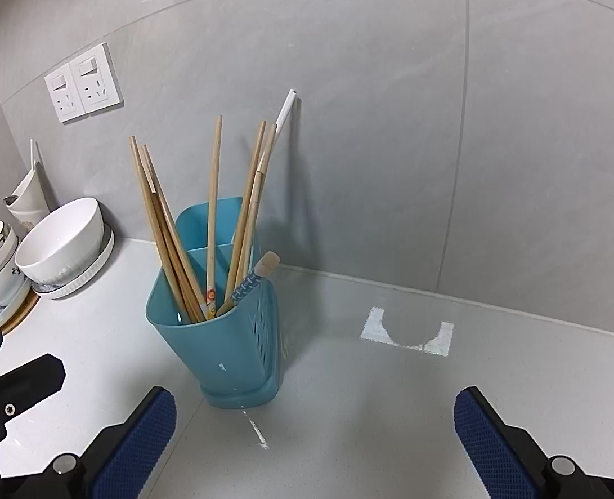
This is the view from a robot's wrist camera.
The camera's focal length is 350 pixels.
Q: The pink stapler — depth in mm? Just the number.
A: pink stapler not visible
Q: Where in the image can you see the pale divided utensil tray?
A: not in the image
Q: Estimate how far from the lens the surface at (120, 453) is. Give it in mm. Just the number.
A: 68
